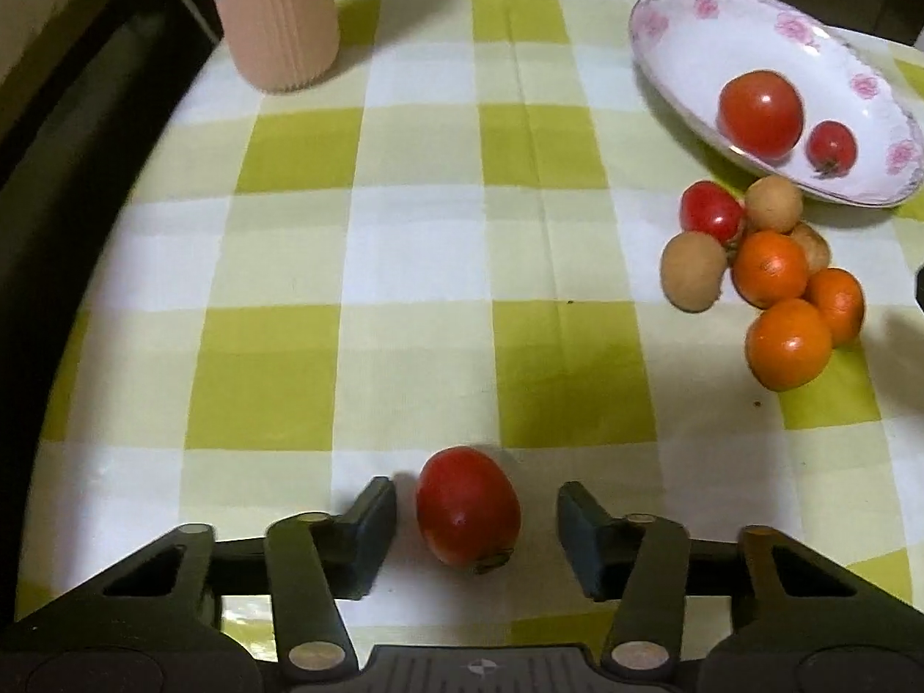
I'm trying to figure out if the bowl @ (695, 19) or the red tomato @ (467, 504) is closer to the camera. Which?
the red tomato
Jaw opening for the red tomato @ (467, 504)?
0.029 meters
